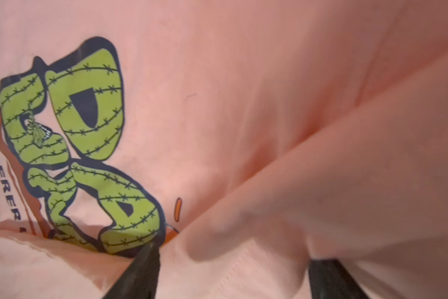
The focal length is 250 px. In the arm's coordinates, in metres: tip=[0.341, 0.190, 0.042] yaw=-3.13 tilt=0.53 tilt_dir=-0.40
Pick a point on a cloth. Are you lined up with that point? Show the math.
Cloth: pixel (227, 60)
Spot straight below the gripper: (248, 231)
Gap right in the picture ≈ -0.015 m
Gap up in the picture ≈ 0.065 m
Picture right, in the arm's axes = (cos(yaw), sin(yaw)) = (cos(-3.13), sin(-3.13)) = (-1.000, -0.012)
Picture up, in the arm's axes = (-sin(yaw), cos(yaw)) = (0.012, -1.000)
Move = gap right × picture right + gap up × picture up = -0.015 × (-1.000, -0.012) + 0.065 × (0.012, -1.000) = (0.016, -0.065) m
New position = tip + move = (0.341, 0.190) + (0.016, -0.065) = (0.357, 0.125) m
Length of the move = √(0.016² + (-0.065)²) = 0.067 m
Lined up (within 0.02 m)? 0.067 ≥ 0.02, so no
